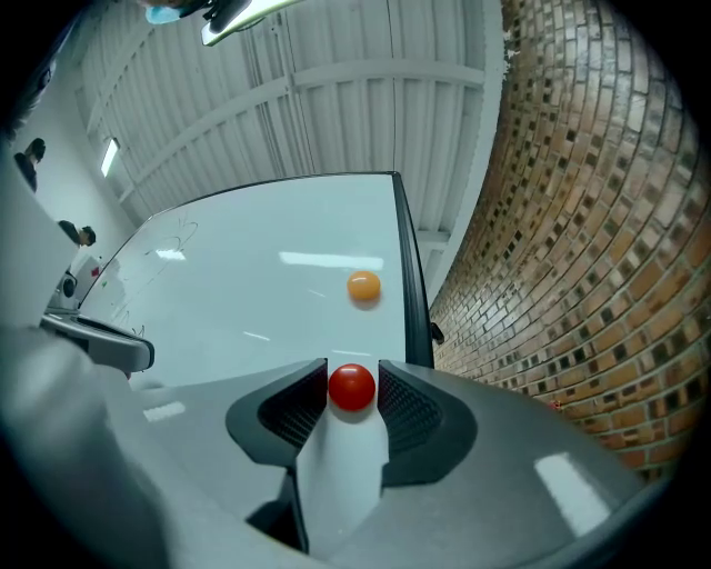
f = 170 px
> Can you tell if the small red magnet seen at (352, 388) is closer to the camera than the spot at pixel (381, 182)?
A. Yes B. No
A
> Which of these is closer to the viewer: the spot at pixel (232, 280) or the spot at pixel (350, 381)?
A. the spot at pixel (350, 381) B. the spot at pixel (232, 280)
A
> Estimate depth: the spot at pixel (207, 236).
A. 15.8 inches B. 8.7 inches
B
> Quick one: depth of the spot at pixel (304, 355)?
A. 4.6 inches B. 6.8 inches
A
> Camera distance of the spot at pixel (471, 253)?
A. 72.9 inches B. 121.1 inches C. 43.9 inches D. 26.4 inches
C
> Quick check: how far is the small red magnet seen at (352, 388) from the spot at pixel (480, 285)?
A. 49.0 inches B. 94.6 inches
A
> distance from camera to the spot at pixel (480, 285)?
A. 65.9 inches B. 39.0 inches C. 111.3 inches D. 23.1 inches
B
